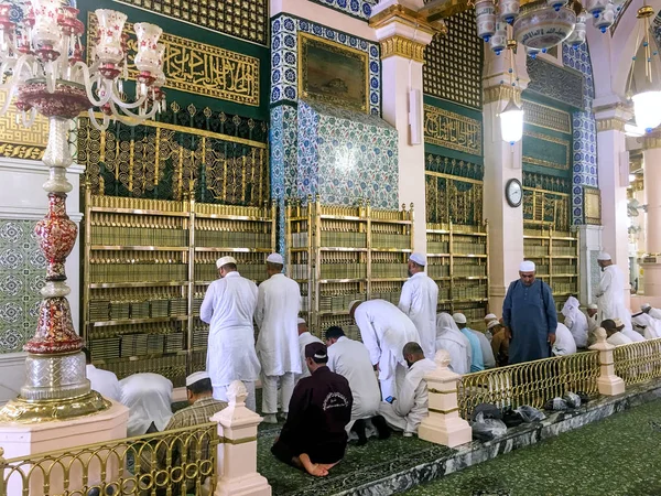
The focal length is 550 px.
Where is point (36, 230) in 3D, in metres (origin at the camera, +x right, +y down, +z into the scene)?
(-1.28, -0.07, 2.41)

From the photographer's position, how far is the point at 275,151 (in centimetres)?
567

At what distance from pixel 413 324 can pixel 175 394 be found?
2130 mm

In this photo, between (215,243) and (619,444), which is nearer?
(619,444)

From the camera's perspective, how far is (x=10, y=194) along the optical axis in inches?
159

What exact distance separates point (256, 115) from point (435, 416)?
3.53m

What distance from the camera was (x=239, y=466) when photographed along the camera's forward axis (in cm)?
250

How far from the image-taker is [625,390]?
16.3ft

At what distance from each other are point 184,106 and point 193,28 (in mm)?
771

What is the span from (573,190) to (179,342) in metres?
7.41

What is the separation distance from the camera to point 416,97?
647 centimetres

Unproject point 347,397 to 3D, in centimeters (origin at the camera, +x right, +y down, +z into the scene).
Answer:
(10, 84, 309)

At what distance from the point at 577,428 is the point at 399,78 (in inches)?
163

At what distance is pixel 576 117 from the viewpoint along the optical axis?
9.45 m

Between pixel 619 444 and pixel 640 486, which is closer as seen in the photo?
pixel 640 486

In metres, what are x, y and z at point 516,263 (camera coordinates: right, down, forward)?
(2.67, 0.23, 7.96)

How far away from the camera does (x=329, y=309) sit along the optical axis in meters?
5.59

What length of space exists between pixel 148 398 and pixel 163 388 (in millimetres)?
115

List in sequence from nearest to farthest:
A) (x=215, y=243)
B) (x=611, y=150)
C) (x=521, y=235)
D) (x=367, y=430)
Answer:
(x=367, y=430) < (x=215, y=243) < (x=521, y=235) < (x=611, y=150)

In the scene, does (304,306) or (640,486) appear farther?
(304,306)

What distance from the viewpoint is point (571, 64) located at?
30.5ft

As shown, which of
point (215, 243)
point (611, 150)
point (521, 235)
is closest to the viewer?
point (215, 243)

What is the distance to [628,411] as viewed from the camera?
4734mm
